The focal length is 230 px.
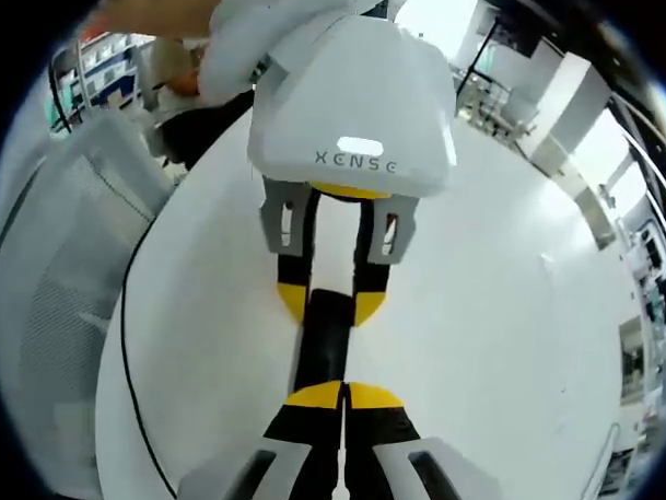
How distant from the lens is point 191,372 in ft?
0.49

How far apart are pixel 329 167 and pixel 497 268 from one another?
0.30m

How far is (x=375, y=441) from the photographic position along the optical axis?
52 mm

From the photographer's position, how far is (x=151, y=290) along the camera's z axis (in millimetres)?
178

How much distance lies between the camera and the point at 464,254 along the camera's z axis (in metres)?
0.26

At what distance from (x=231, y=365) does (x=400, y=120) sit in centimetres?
19.6

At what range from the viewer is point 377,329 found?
0.638 feet

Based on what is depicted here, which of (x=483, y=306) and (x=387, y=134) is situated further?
(x=483, y=306)

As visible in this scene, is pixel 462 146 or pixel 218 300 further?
pixel 462 146

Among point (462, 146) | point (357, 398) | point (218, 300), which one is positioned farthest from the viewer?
point (462, 146)

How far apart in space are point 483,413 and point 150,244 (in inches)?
16.07

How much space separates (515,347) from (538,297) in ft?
0.37

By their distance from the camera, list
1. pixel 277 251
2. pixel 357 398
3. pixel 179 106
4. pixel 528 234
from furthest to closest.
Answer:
pixel 179 106, pixel 528 234, pixel 277 251, pixel 357 398

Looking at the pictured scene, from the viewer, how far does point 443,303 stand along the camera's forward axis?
21.7 centimetres

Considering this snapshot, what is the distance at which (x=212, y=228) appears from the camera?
0.736 ft

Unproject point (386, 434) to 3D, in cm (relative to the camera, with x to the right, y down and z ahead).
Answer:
(1.7, 5.8, 5.5)

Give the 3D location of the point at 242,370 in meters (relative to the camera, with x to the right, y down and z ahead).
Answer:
(-0.075, 0.097, 0.160)

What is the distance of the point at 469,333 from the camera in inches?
8.02

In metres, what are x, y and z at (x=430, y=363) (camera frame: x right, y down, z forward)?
(0.091, 0.105, 0.183)

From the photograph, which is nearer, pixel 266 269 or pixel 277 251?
pixel 277 251

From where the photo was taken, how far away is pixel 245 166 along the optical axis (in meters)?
0.28

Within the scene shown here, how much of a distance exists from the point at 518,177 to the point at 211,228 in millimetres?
661
